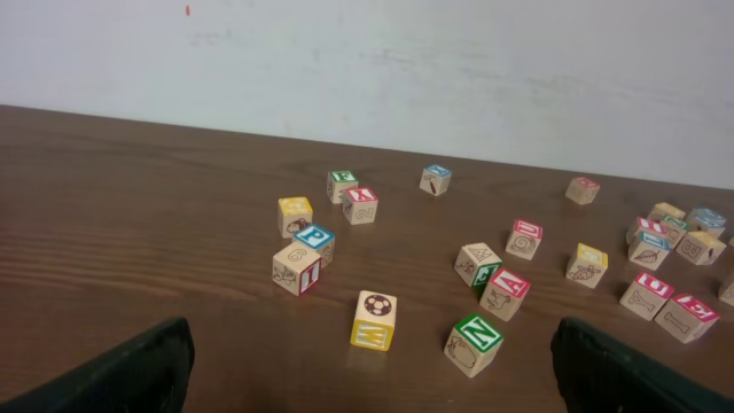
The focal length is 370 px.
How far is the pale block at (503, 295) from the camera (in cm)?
32.9
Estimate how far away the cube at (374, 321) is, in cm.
27.6
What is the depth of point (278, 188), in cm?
46.5
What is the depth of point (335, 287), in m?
0.337
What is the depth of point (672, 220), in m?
0.488
